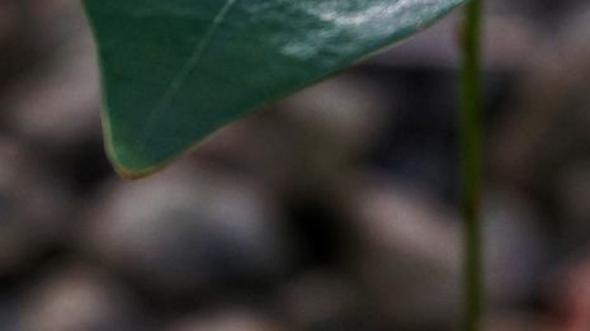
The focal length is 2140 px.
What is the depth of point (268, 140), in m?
0.249
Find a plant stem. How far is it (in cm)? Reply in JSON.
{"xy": [473, 202], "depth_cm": 17.0}
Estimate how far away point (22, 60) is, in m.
0.276
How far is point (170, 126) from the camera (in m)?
0.133
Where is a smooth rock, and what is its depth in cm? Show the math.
Location: (189, 231)
Opposite edges: (85, 223), (288, 239)
Size in the image = sqrt((288 - 85)^2 + (239 - 223)^2) = 204 px
Physical size: about 2.2 cm
Distance from the camera = focal length * physical size / size in the image = 2140 * 2.2 / 204 = 23.1 cm
